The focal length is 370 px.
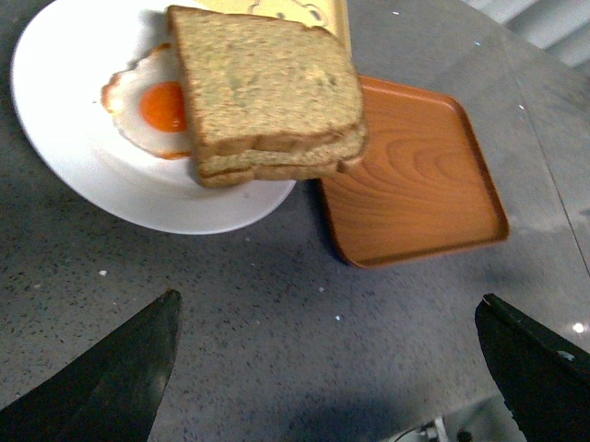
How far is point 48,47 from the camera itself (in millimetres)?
241

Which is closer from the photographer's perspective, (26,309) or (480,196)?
(26,309)

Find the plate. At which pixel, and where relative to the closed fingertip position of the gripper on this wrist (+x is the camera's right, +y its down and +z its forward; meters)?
(64,138), offset (-0.155, -0.077, 0.130)

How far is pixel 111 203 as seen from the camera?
9.11 inches

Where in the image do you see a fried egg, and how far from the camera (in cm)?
(148, 110), 26.1 cm

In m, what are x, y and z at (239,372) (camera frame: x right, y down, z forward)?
(-0.039, 0.102, 0.255)

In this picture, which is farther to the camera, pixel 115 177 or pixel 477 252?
pixel 477 252

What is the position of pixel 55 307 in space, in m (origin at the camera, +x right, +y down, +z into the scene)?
(-0.140, 0.047, 0.214)

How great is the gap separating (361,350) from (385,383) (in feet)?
0.120

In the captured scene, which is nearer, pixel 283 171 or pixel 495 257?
pixel 283 171

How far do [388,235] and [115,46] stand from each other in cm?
28.8

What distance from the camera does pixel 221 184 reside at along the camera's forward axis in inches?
11.05

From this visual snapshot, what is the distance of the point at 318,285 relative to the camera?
0.312m

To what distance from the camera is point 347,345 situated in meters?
0.308

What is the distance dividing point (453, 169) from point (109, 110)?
1.315 ft

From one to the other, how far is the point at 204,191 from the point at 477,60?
0.598 meters

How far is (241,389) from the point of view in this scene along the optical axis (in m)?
0.253

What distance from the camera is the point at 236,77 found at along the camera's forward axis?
0.849ft

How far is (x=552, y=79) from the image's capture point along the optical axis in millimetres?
822
